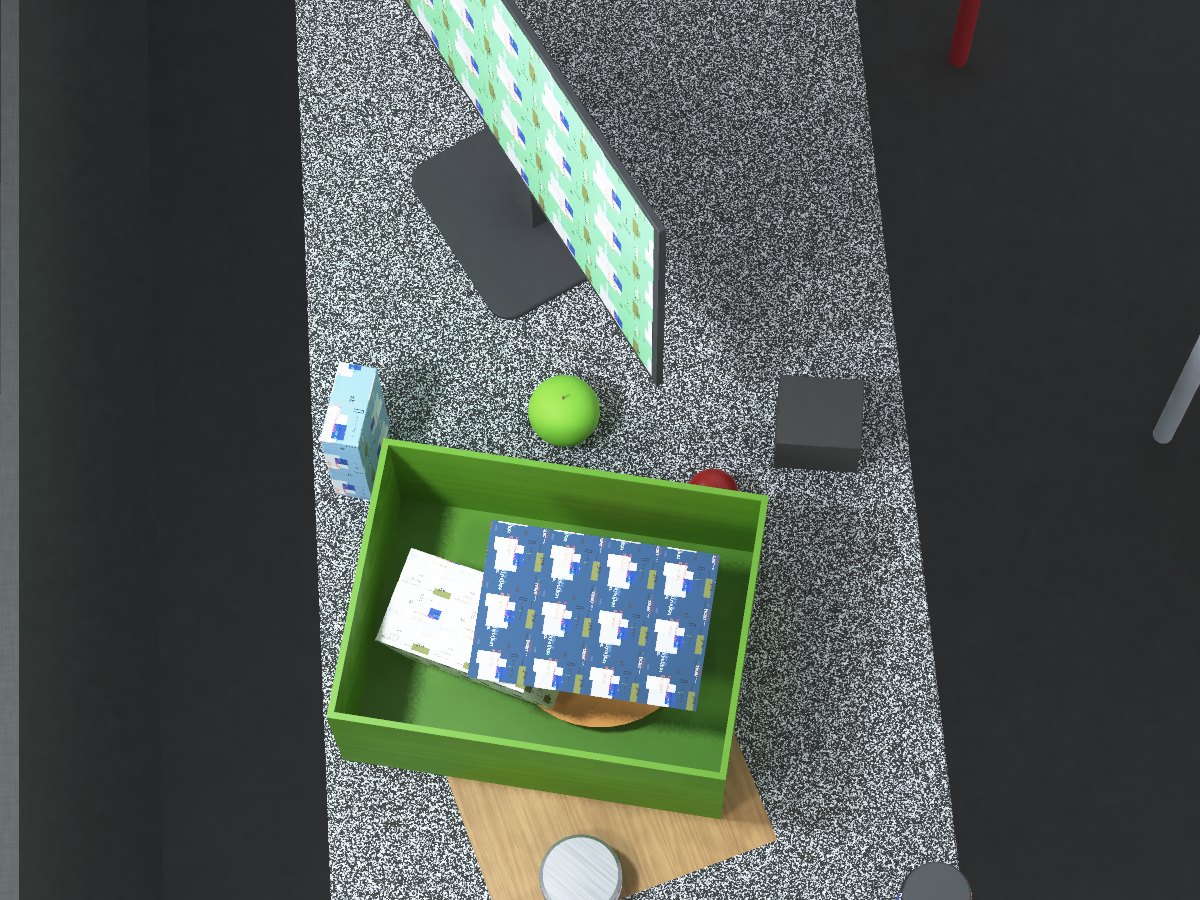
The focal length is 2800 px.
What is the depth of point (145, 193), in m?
4.028
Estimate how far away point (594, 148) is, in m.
2.624
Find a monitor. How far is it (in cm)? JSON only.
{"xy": [538, 182], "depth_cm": 293.1}
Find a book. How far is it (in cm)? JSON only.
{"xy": [593, 615], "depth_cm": 281.9}
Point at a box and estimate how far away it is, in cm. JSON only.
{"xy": [354, 430], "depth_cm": 288.2}
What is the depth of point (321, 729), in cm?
379.6
